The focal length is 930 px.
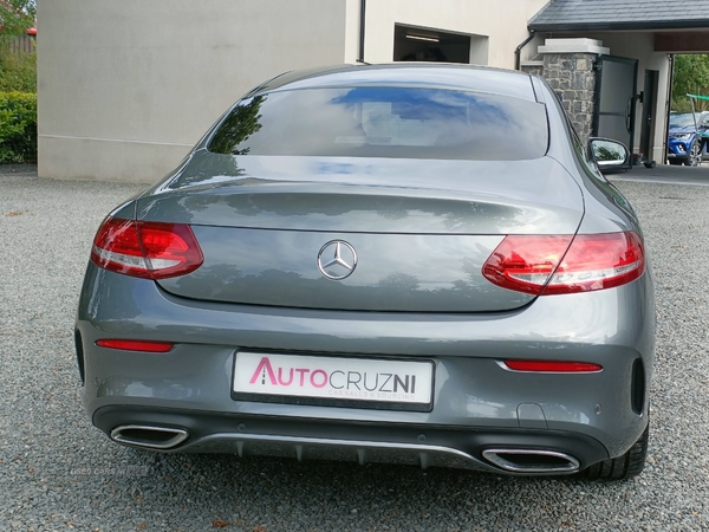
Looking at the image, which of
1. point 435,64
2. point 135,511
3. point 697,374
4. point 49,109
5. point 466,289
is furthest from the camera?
point 49,109

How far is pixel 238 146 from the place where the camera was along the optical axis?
331 centimetres

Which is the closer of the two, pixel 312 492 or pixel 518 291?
pixel 518 291

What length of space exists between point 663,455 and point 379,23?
11334mm

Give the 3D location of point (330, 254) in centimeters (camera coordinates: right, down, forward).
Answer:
(-7, -3, 257)

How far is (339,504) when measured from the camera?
10.2 ft

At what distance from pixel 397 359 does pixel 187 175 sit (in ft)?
3.21

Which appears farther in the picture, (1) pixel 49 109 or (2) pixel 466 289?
(1) pixel 49 109

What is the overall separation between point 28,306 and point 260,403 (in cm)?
398

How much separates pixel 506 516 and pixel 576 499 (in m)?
0.30

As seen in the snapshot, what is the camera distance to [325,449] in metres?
2.60

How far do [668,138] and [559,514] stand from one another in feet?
76.0

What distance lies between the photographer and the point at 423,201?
102 inches

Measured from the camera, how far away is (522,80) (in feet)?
12.4

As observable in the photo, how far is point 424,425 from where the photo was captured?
2523 mm

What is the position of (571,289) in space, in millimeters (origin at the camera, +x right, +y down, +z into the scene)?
(593, 63, 2551)

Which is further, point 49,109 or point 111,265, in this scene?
point 49,109

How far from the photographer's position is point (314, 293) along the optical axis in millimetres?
2562

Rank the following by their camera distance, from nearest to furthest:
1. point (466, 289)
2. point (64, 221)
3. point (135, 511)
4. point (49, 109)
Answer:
point (466, 289) < point (135, 511) < point (64, 221) < point (49, 109)

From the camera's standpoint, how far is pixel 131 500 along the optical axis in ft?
10.3

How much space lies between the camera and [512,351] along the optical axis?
8.19ft

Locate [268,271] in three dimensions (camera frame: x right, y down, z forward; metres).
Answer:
(-0.24, 0.01, 2.59)

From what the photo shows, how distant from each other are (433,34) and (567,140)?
49.7 ft
